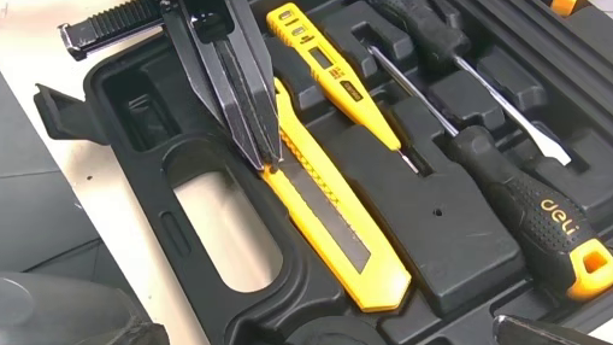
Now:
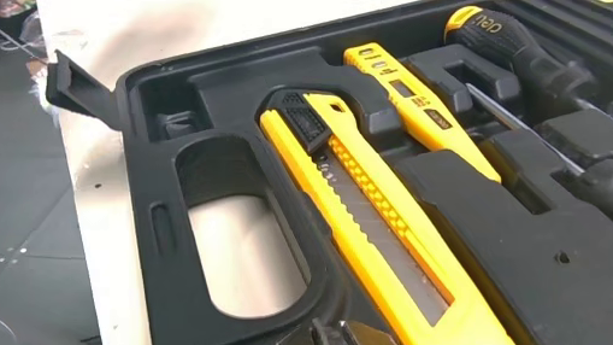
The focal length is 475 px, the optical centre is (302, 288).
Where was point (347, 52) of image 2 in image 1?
[269, 16]
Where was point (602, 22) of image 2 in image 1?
out of view
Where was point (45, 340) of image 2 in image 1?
[50, 286]
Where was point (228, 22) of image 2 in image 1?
out of view
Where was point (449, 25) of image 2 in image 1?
out of view
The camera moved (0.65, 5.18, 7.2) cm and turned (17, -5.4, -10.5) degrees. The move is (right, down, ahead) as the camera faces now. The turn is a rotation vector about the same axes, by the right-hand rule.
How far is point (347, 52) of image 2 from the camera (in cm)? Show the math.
Same point in image 1: (269, 16)
Lens distortion: small
Corrected for the turn = (269, 16) rotated by (-17, 5.4, 10.5) degrees = (348, 182)
Disparity in y = 182 − 52 = 130 px
Pixels from centre = 182 − 288 = -106 px
Depth = (focal length × move down − pixels from centre × move ahead) ÷ disparity = (475 × 5.18 − (-106) × 7.2) ÷ 130 = (2460.5 − (-763.2)) ÷ 130 = 3223.7 ÷ 130 = 24.8 cm
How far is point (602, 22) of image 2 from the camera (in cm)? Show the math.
Same point in image 1: out of view, so can't triangulate
Depth by eye ≈ 21.7 cm
